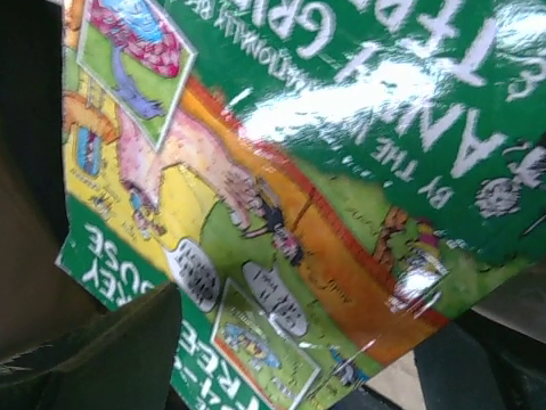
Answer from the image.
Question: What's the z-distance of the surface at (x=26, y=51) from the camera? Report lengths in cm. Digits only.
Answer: 23

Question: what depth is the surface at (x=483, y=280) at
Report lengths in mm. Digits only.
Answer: 75

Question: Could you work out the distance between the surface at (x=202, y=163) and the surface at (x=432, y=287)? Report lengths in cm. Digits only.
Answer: 7

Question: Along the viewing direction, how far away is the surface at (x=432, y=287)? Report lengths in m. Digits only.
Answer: 0.08

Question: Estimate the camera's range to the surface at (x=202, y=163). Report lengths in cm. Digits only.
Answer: 12

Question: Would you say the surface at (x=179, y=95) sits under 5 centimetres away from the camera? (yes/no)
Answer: No.

